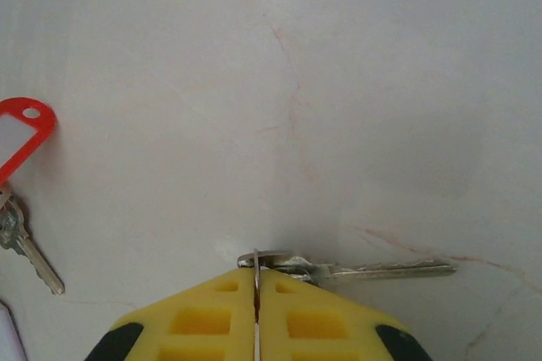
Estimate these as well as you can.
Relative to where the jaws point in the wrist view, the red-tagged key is 2.1 centimetres up.
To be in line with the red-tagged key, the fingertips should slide 9.7 centimetres to the left.
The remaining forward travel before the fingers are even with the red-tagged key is 5.8 centimetres.
